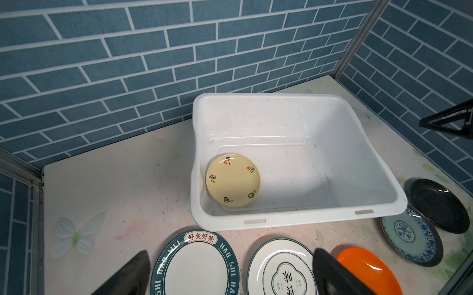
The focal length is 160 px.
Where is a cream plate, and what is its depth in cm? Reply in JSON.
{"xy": [232, 178], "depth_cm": 46.8}
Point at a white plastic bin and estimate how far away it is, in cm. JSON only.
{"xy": [327, 178], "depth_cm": 50.0}
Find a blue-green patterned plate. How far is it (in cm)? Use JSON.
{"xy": [196, 266], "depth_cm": 36.1}
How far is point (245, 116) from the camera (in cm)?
48.7
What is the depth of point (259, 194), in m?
0.46
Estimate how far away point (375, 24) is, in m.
0.64
